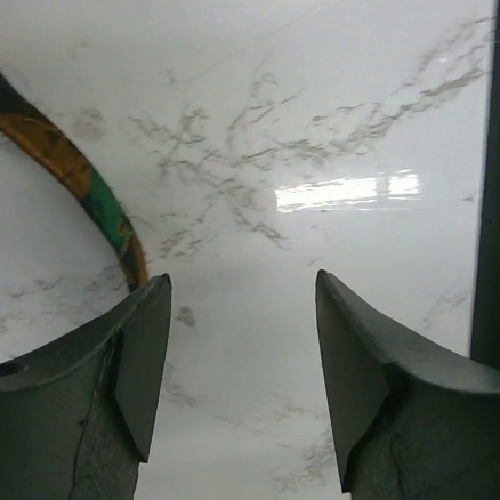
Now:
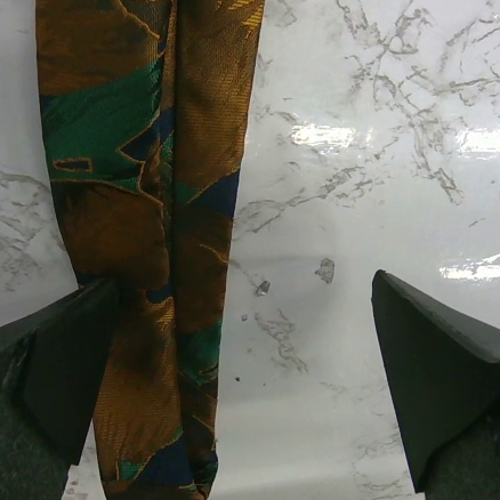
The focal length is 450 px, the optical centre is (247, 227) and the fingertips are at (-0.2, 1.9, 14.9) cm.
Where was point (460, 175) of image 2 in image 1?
[280, 225]
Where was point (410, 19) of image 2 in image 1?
[191, 118]
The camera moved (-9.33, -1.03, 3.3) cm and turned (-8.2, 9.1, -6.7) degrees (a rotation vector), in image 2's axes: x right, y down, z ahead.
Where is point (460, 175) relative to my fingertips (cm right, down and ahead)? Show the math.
Match in image 1: (280, 225)
Lens distortion: small
Corrected for the turn = (280, 225) rotated by (8.2, -9.1, 6.7) degrees = (212, 160)
Parallax in x = 212 - 460 = -248 px
Pixels from centre = 212 - 247 = -35 px
Depth = (focal length * move right - pixels from centre * move ahead) / parallax = (450 * (-9.33) - (-35) * 3.3) / (-248) = (-4198.5 - (-115.5)) / (-248) = -4083 / (-248) = 16.5 cm
Right of the camera = (x - centre x) * depth / focal length = (460 - 247) * 16.5 / 450 = 7.8 cm
Down from the camera = (y - centre y) * depth / focal length = (175 - 227) * 16.5 / 450 = -1.9 cm
From the fingertips = (right, down, depth) - fingertips = (7.8, -1.9, 16.5) - (-0.2, 1.9, 14.9) = (8.0, -3.8, 1.6) cm
Would the fingertips close on that exact spot? no
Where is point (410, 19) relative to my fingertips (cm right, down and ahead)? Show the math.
Match in image 1: (191, 118)
Lens distortion: small
Corrected for the turn = (191, 118) rotated by (8.2, -9.1, 6.7) degrees = (130, 31)
Parallax in x = 130 - 410 = -280 px
Pixels from centre = 130 - 247 = -117 px
Depth = (focal length * move right - pixels from centre * move ahead) / parallax = (450 * (-9.33) - (-117) * 3.3) / (-280) = (-4198.5 - (-386.1)) / (-280) = -3812.4 / (-280) = 13.6 cm
Right of the camera = (x - centre x) * depth / focal length = (410 - 247) * 13.6 / 450 = 4.9 cm
Down from the camera = (y - centre y) * depth / focal length = (19 - 227) * 13.6 / 450 = -6.3 cm
From the fingertips = (right, down, depth) - fingertips = (4.9, -6.3, 13.6) - (-0.2, 1.9, 14.9) = (5.1, -8.2, -1.3) cm
Would the fingertips close on that exact spot? no
